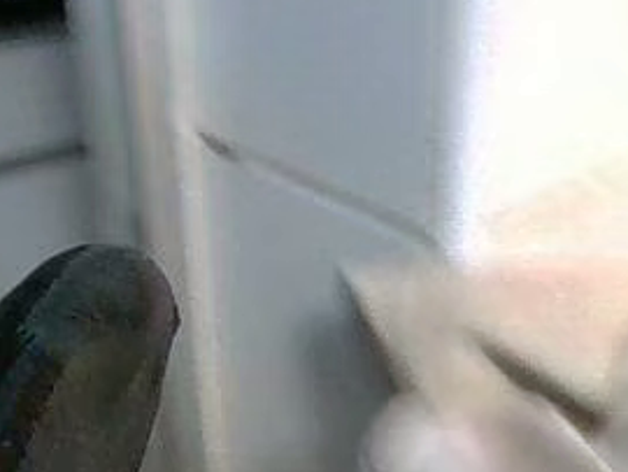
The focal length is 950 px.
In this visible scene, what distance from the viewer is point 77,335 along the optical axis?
8.0cm

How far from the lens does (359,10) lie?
28.2cm

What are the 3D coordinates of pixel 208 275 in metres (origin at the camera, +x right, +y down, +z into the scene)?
(-0.043, 0.016, 0.390)

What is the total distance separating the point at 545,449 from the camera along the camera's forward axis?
17.6 cm

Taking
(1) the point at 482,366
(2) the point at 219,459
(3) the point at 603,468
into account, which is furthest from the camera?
(2) the point at 219,459

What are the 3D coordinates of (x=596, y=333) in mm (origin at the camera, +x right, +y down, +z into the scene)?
(68, 23, 222)

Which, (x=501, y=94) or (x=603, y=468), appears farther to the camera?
(x=501, y=94)

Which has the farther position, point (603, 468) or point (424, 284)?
point (424, 284)

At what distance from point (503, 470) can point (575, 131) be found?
0.16 metres

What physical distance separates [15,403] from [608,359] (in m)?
0.17

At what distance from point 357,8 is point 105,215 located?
17.3cm

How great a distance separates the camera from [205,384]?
1.357ft

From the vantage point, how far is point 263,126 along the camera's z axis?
0.34m

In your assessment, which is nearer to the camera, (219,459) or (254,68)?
(254,68)

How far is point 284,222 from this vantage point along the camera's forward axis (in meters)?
0.34

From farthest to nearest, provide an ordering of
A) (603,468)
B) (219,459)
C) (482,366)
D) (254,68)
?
(219,459)
(254,68)
(482,366)
(603,468)

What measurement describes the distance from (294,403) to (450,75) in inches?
6.36

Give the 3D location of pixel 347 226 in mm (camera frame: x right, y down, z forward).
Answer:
(11, -3, 316)

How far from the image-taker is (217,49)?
0.34m

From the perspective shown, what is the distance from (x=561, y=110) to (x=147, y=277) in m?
0.22

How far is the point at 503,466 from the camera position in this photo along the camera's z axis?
17.3 centimetres

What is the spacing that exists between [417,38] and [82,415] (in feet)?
0.69

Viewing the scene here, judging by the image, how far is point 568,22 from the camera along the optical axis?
0.28 m
